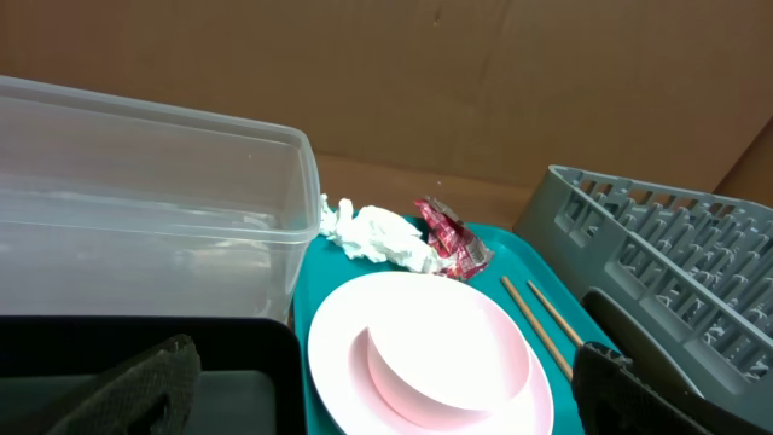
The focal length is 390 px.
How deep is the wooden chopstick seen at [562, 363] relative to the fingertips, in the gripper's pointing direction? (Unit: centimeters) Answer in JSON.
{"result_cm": 18.5}
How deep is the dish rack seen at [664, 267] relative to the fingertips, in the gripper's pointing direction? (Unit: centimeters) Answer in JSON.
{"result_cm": 24.2}
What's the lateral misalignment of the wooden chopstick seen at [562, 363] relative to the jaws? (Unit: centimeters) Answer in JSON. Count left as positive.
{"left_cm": -15.6}
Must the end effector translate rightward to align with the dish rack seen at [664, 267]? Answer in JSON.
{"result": true}
